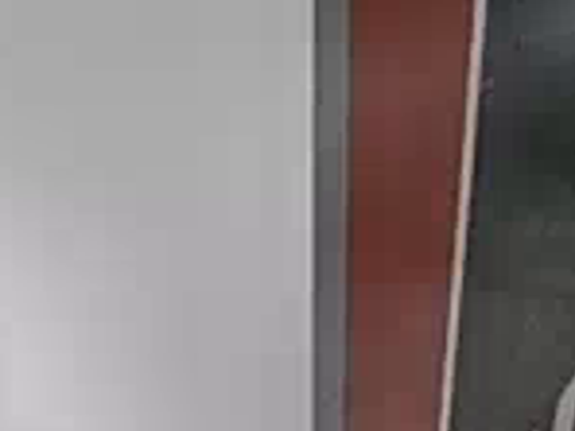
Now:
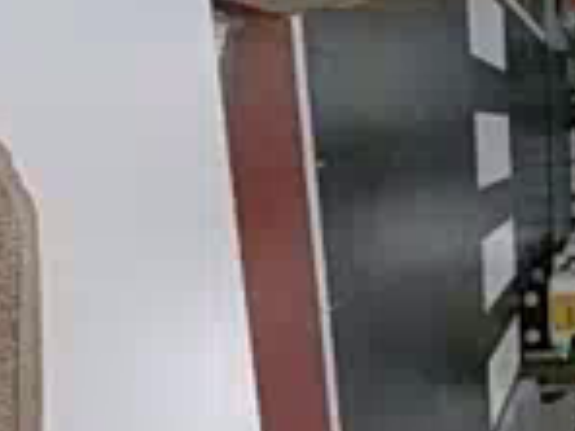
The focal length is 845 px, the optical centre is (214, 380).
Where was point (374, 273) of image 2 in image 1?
[539, 53]
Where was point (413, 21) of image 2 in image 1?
out of view
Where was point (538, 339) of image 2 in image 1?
out of view
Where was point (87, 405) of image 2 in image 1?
[120, 129]
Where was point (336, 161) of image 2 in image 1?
out of view
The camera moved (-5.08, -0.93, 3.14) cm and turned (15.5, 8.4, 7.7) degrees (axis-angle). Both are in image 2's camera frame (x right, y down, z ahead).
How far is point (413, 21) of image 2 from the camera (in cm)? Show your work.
Match in image 1: out of view, so can't triangulate
Estimated depth ~ 444.9 cm
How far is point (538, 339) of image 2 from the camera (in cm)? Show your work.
Match in image 1: out of view, so can't triangulate
Estimated depth ~ 853.3 cm
